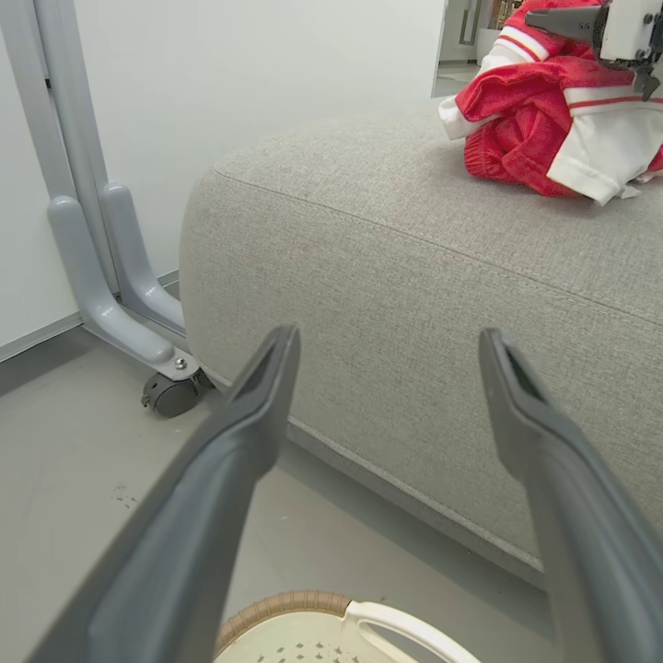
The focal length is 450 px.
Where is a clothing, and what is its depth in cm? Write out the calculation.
Position in the image: (569, 136)
Edge pixels: (490, 49), (639, 181)
Apparent span = sqrt((639 - 490)**2 + (181 - 49)**2) = 199 px
Real span ~ 14.9 cm
Depth = focal length * real span / apparent span = 450 * 14.9 / 199 = 33.7 cm
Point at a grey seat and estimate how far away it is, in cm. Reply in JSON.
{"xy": [651, 293], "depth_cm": 28.5}
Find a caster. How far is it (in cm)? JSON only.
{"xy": [168, 397], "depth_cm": 60.5}
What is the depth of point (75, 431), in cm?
58.4
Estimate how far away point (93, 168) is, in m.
0.587
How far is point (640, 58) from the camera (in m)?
0.273
